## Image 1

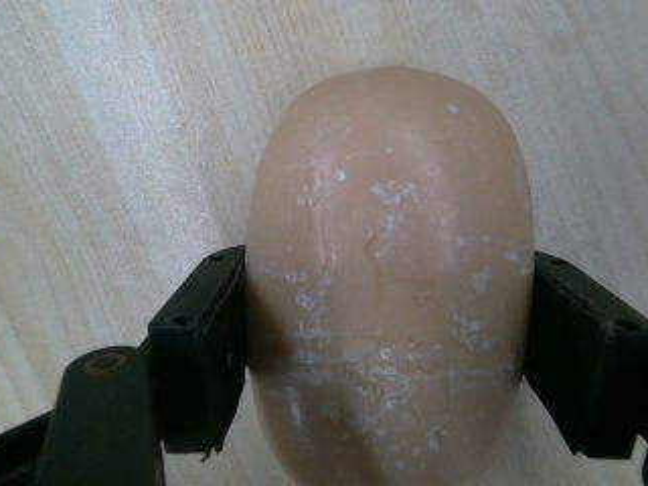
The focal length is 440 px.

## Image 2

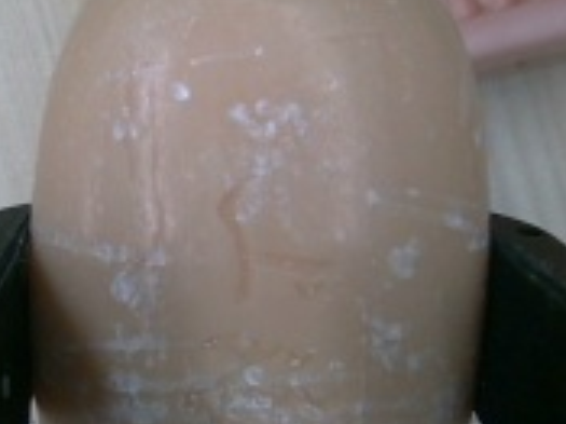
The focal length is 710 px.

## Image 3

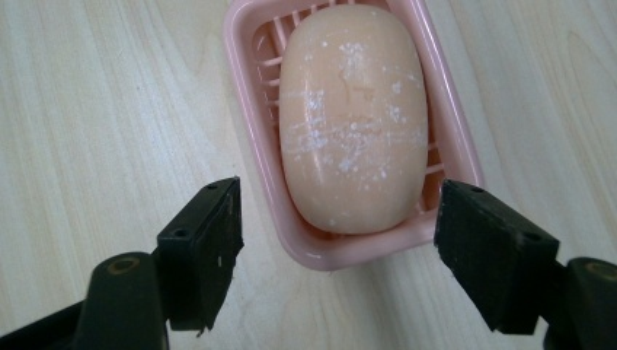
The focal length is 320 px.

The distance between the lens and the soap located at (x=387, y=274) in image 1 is 68 mm.
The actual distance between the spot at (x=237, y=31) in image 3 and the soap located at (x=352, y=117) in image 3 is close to 61 mm.
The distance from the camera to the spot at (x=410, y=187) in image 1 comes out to 68 mm.
